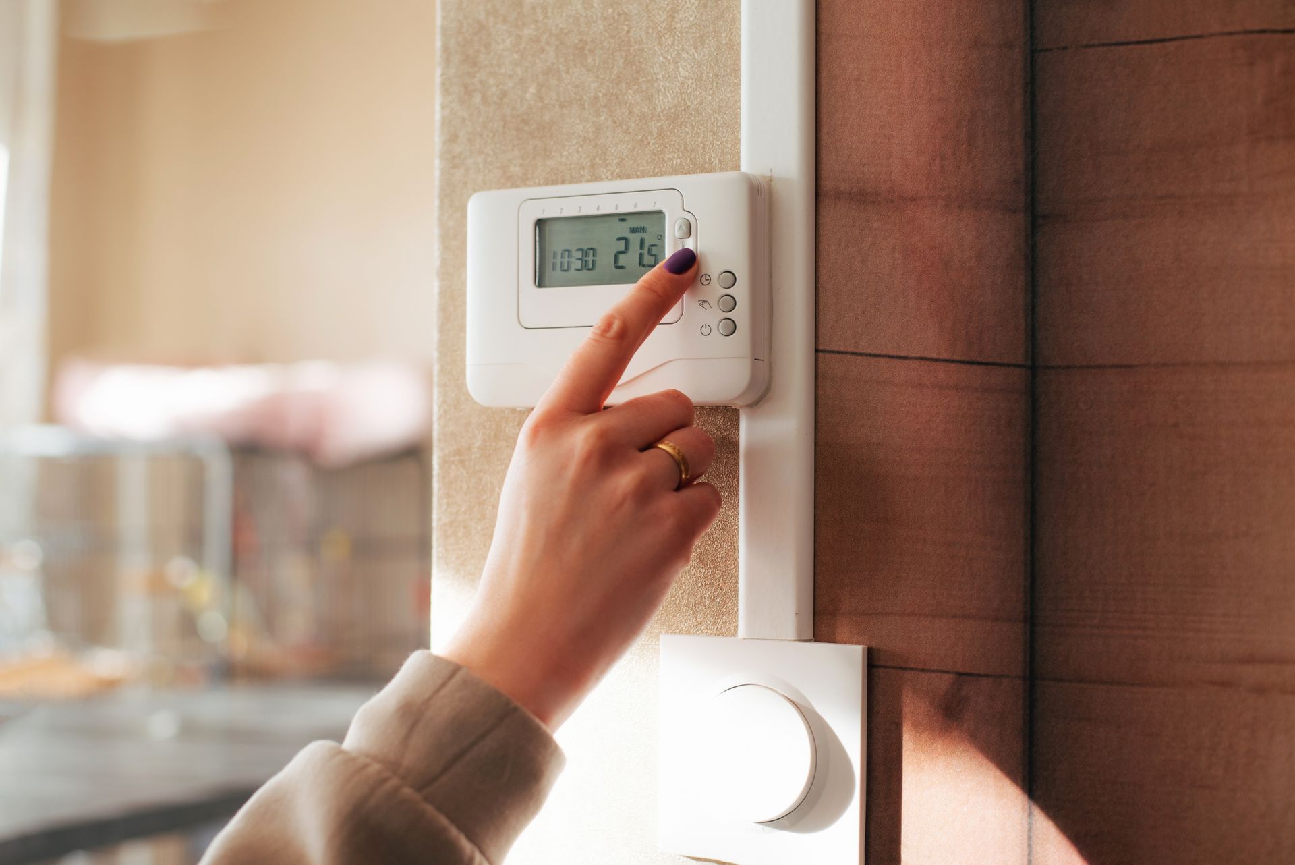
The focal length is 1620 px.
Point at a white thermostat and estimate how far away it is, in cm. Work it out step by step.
Pixel: (599, 267)
Edges: (468, 290), (768, 277)
Size in pixels = √((768 − 468)² + (290 − 277)²) = 300 px
Physical size ≈ 13.2 cm
Distance from the camera = focal length × physical size ÷ size in pixels = 1620 × 13.2 ÷ 300 = 71.3 cm
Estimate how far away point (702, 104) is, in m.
0.734
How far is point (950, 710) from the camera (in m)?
0.681
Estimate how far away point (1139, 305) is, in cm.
65.4
